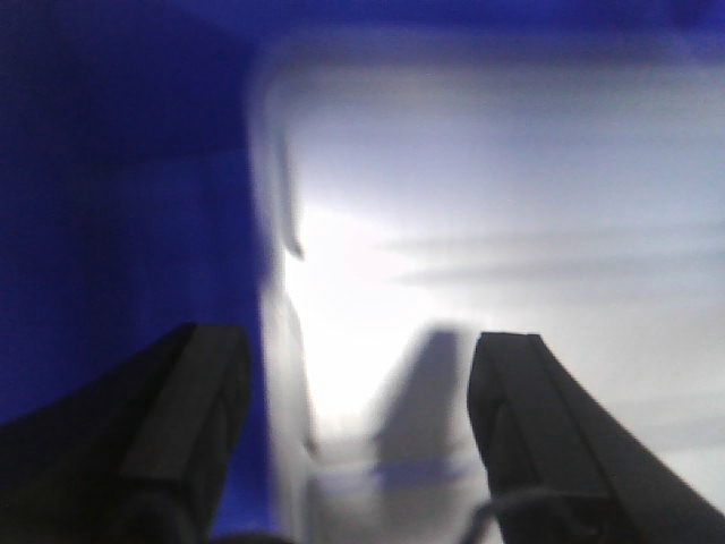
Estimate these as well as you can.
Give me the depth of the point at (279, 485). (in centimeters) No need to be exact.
Depth: 19 cm.

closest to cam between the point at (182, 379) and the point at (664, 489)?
The point at (664, 489) is nearer the lens.

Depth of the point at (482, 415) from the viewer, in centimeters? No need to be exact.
That's 11 cm.

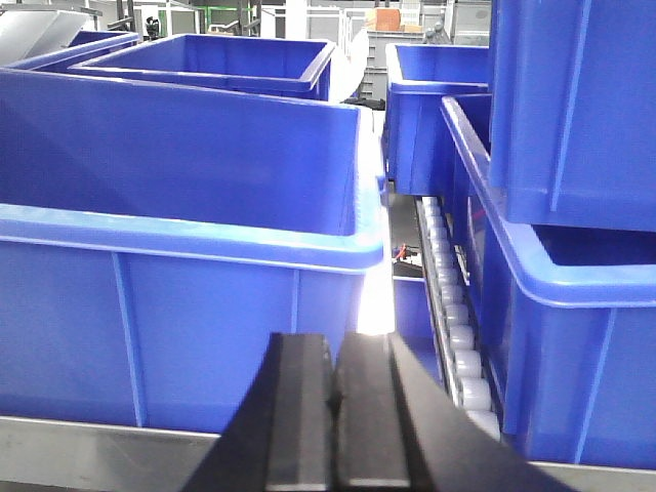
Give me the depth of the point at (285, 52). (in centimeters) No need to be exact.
Depth: 105 cm.

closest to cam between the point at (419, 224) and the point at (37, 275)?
The point at (37, 275) is nearer the lens.

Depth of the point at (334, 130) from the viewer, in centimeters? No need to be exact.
That's 56 cm.

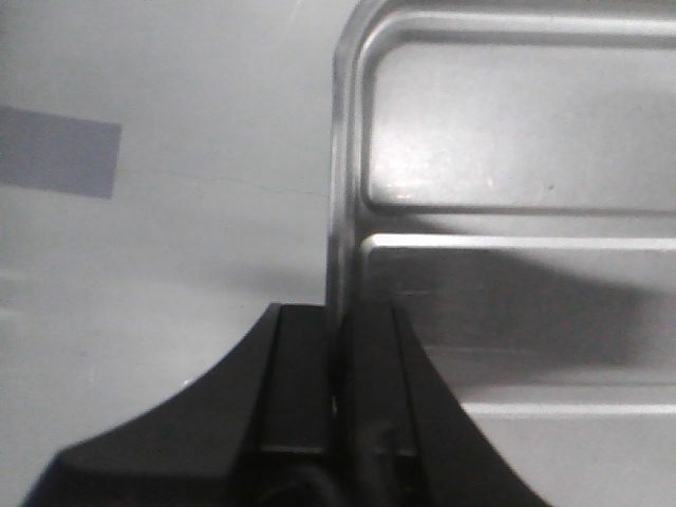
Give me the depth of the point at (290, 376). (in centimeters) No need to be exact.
Depth: 9 cm.

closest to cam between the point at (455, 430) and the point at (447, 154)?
The point at (455, 430) is nearer the lens.

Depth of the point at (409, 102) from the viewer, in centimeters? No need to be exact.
That's 14 cm.

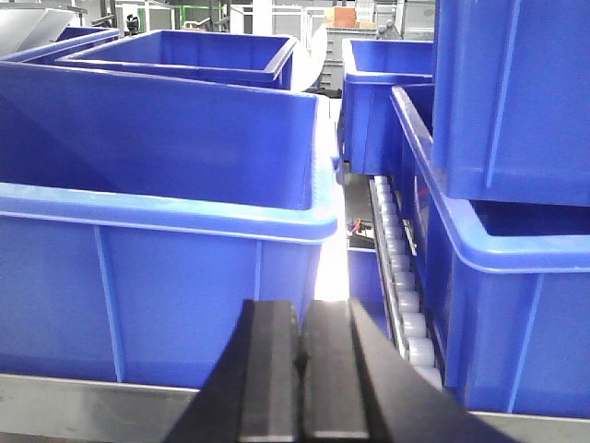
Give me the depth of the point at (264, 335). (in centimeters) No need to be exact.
Depth: 10 cm.

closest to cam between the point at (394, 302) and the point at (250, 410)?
The point at (250, 410) is nearer the lens.

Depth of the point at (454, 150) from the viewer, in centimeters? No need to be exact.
That's 33 cm.

